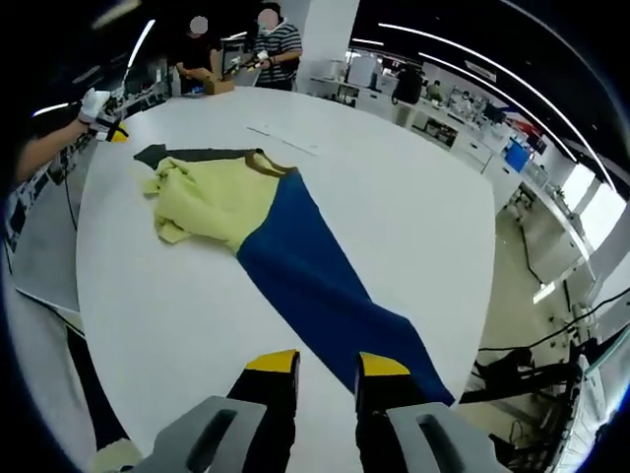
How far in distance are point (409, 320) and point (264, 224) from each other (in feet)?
0.72

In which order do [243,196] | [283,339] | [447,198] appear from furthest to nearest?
[447,198]
[243,196]
[283,339]

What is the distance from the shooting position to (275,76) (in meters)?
1.19

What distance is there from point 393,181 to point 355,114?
1.798 feet

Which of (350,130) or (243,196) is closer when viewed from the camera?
(243,196)

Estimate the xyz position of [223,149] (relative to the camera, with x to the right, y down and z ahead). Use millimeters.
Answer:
(-235, -250, 418)

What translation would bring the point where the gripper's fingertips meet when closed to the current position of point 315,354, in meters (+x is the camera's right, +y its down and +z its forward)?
(-0.017, 0.042, 0.058)

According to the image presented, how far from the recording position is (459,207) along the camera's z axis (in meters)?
0.41

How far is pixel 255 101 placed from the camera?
2.485ft

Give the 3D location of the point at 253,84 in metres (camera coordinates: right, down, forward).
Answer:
(-0.521, -1.291, 1.143)

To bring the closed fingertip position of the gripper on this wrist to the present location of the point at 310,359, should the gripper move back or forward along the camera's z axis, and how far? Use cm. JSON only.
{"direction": "forward", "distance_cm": 5.4}

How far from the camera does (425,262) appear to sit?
0.29 meters

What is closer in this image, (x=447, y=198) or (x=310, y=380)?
(x=310, y=380)

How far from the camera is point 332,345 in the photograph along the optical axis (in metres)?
0.19

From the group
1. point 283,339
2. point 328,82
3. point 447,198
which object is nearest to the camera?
point 283,339

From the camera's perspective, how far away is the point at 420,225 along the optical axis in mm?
339

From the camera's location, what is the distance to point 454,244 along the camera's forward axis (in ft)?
1.06

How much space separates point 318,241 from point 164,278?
0.21m

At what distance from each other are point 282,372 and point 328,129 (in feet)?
2.12

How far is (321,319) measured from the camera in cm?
20.8

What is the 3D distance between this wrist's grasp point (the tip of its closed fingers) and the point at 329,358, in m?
0.07

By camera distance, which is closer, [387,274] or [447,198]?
[387,274]

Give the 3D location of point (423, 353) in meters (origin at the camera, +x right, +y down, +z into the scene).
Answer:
(0.113, 0.111, 0.194)

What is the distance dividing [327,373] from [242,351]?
0.08 meters

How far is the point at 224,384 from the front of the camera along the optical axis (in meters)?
0.15

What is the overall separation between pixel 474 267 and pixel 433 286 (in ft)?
0.40

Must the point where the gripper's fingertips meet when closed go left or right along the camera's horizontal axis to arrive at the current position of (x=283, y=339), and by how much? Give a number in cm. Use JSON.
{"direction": "left", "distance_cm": 4.9}
